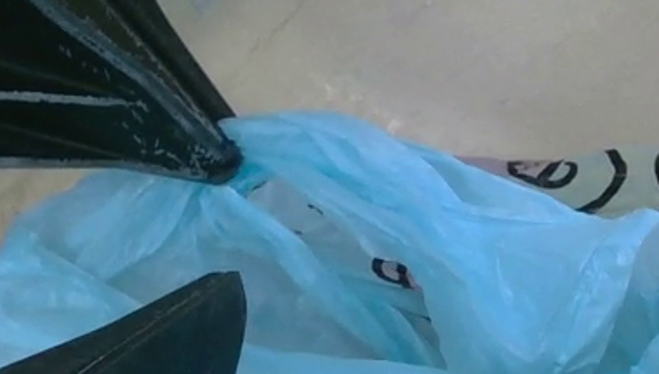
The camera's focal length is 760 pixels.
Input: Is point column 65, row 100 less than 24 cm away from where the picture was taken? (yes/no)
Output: yes
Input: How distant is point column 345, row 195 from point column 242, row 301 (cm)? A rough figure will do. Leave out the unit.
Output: 4
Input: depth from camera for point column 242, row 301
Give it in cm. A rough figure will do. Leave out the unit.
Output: 15
